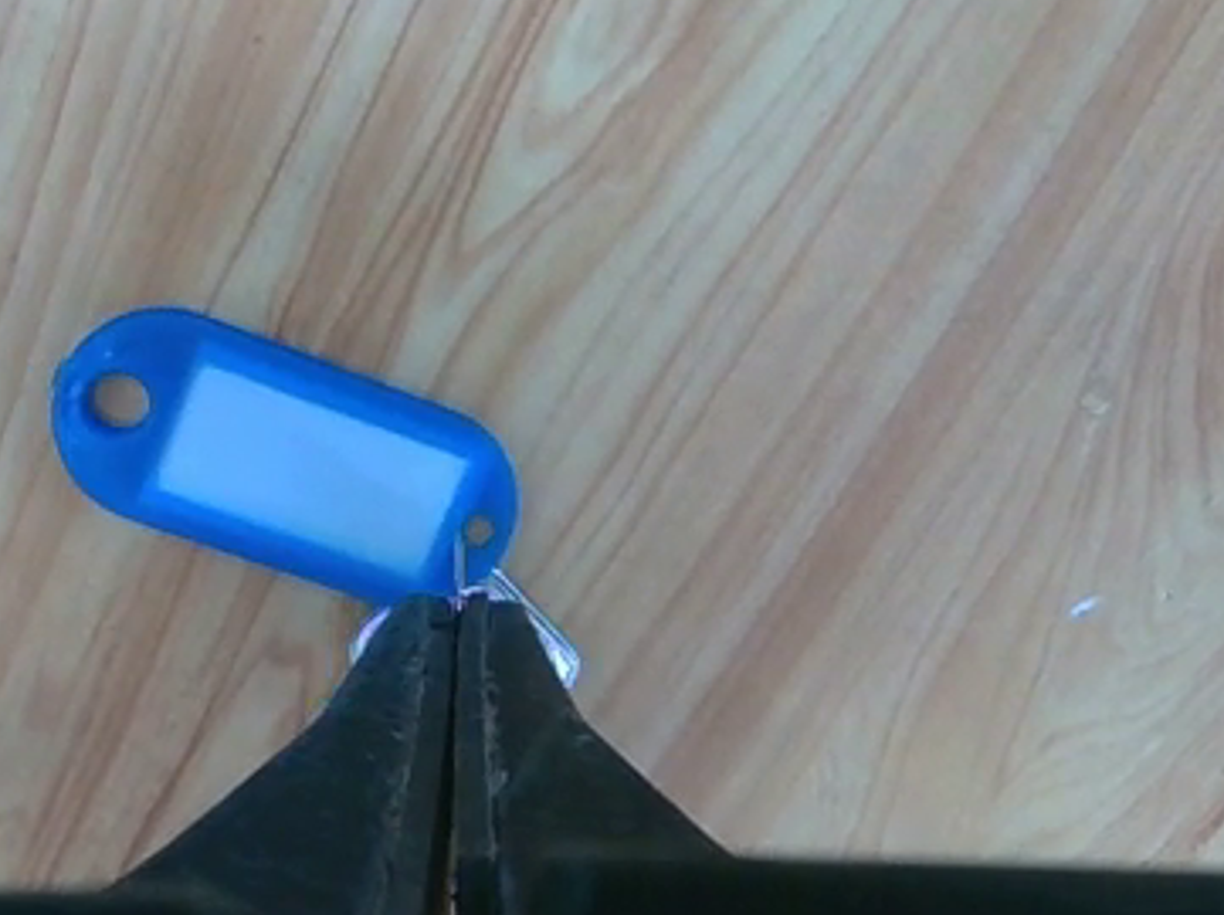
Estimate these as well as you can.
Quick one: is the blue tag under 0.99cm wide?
No
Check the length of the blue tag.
4.9cm
